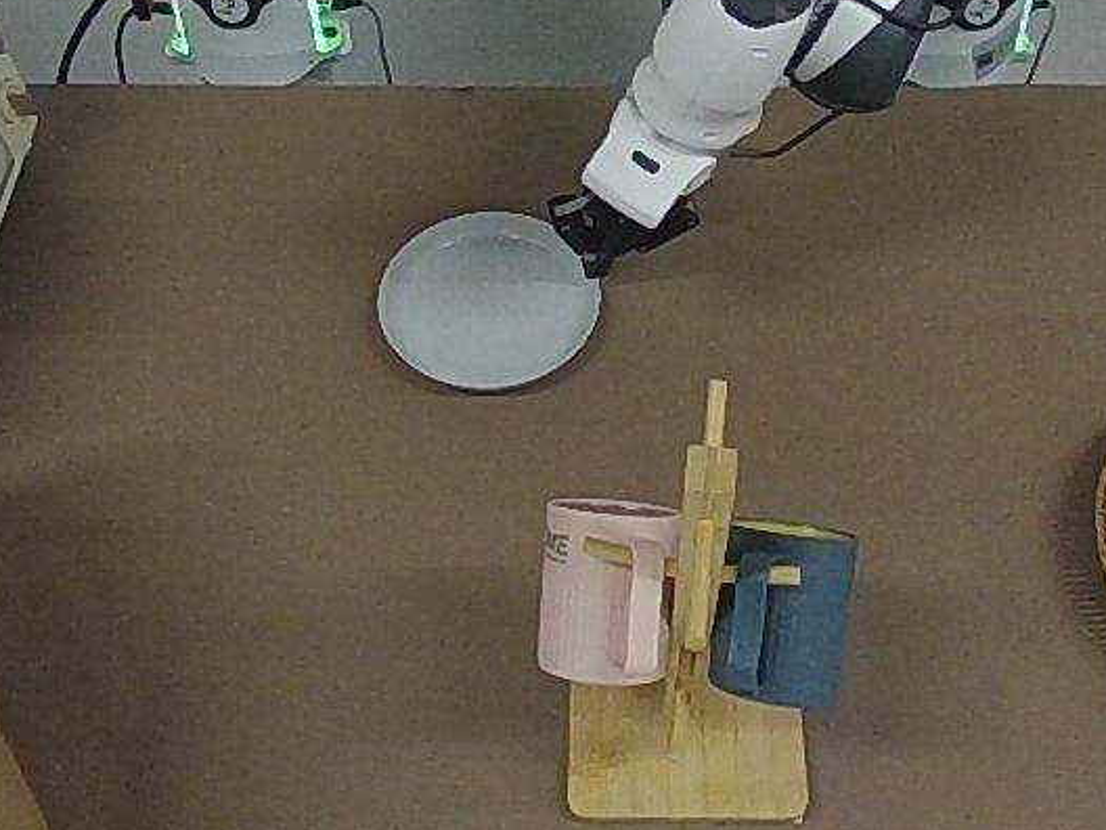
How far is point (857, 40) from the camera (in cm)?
88.3
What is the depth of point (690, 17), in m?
0.82
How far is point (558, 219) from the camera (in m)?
1.00
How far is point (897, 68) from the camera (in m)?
0.89
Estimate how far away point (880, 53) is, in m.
0.88
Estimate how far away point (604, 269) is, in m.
1.08
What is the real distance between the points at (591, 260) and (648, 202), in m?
0.20
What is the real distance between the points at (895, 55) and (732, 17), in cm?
14.7
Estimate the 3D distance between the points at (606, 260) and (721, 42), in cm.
30.1
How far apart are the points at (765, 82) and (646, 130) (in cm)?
9.6
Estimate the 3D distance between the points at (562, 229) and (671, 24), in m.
0.22
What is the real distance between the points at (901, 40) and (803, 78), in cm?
7.5
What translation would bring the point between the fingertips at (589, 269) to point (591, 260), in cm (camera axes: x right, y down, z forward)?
0.2, -0.6, -2.4
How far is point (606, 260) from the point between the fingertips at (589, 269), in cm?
3.1
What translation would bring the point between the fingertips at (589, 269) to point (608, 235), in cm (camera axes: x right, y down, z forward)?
1.7, -2.4, -7.7
